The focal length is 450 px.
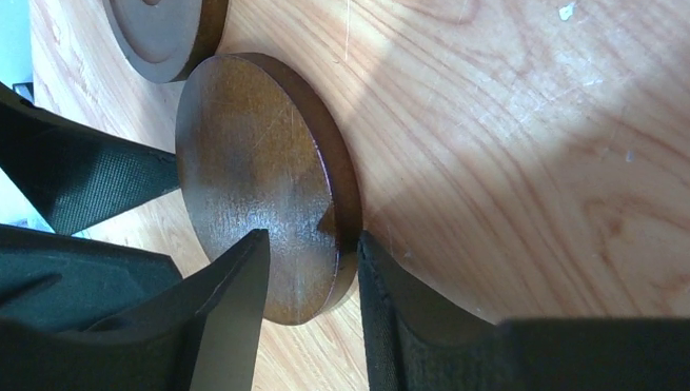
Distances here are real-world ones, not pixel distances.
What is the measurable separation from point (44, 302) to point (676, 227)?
167mm

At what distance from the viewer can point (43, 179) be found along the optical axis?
0.671 ft

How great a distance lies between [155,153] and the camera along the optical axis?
0.694 feet

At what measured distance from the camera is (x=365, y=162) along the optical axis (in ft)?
0.47

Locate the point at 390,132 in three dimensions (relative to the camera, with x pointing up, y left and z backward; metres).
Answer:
(0.019, -0.013, -0.132)

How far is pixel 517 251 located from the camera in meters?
0.11

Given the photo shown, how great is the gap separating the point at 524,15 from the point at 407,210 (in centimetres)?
6.2

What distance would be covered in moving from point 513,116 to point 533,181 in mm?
16

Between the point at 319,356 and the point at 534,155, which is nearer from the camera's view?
the point at 534,155

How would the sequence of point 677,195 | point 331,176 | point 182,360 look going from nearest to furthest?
point 182,360, point 677,195, point 331,176

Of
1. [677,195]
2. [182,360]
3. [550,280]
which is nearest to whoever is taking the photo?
[182,360]

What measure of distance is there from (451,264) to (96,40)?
26.9 centimetres

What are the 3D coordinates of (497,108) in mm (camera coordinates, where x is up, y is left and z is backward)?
(21, -36, -107)

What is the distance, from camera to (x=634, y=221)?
94 mm

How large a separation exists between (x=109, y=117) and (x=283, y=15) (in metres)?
0.20

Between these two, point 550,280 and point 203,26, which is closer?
point 550,280

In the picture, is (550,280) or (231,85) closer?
(550,280)

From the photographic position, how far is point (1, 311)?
0.13 metres

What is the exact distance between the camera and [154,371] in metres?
0.05

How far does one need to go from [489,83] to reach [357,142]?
0.05 m

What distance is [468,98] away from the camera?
112 mm

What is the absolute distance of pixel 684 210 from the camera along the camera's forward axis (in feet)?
0.29

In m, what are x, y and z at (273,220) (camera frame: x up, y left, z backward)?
(-0.009, 0.026, -0.165)
